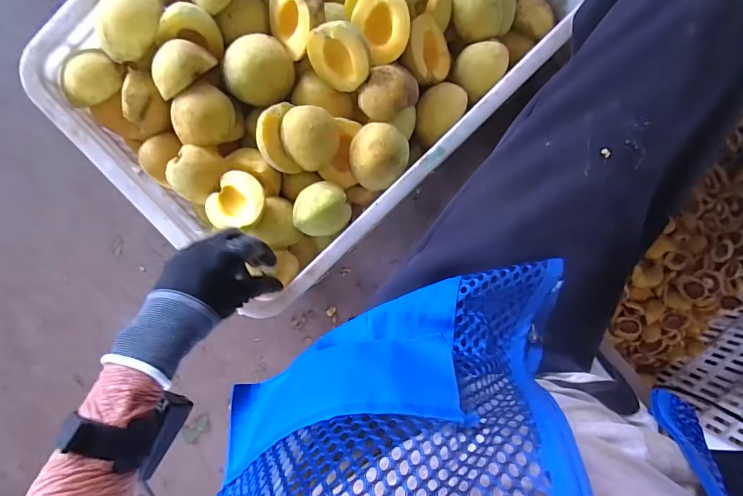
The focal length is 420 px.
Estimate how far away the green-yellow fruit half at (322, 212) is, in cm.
43.8
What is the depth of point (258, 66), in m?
0.415
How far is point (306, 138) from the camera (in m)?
0.406
